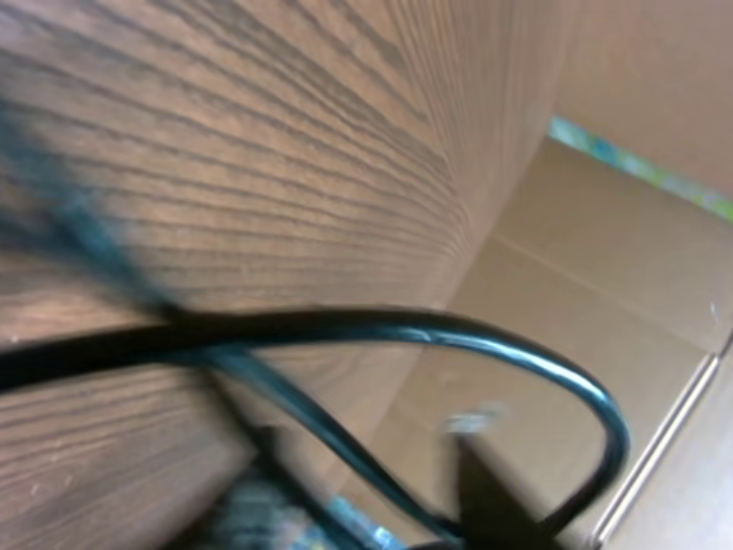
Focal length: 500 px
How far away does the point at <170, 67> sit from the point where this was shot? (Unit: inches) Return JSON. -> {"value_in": 4.3}
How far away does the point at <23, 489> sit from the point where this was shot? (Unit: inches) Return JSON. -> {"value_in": 5.5}
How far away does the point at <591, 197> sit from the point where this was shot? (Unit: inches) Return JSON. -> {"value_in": 35.1}
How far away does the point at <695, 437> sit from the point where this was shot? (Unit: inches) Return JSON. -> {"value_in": 32.5}
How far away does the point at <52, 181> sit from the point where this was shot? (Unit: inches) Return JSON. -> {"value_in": 3.9}
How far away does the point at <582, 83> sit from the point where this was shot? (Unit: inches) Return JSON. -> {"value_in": 29.5}
